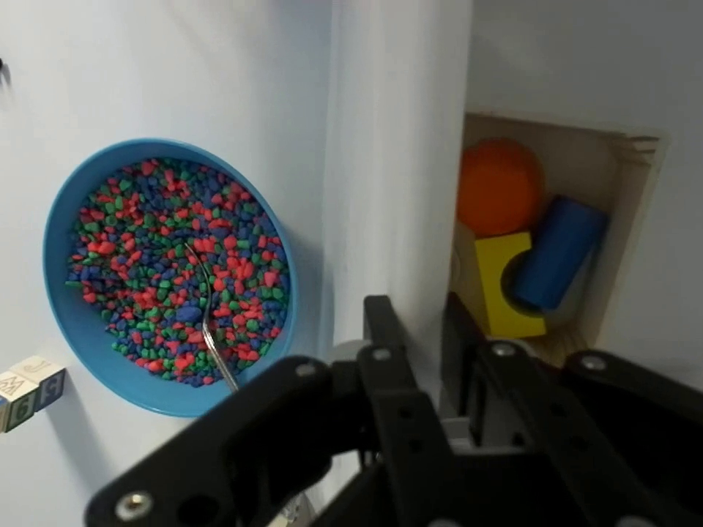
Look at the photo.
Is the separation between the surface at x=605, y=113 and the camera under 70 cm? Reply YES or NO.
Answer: YES.
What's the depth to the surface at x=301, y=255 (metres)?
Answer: 0.368 m.
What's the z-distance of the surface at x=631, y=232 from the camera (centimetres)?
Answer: 28.4 cm.
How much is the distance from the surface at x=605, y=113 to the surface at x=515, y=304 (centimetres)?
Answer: 11.8 cm.
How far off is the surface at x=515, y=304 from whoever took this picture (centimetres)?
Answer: 30.8 cm.
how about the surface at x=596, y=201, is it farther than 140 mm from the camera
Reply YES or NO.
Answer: YES.
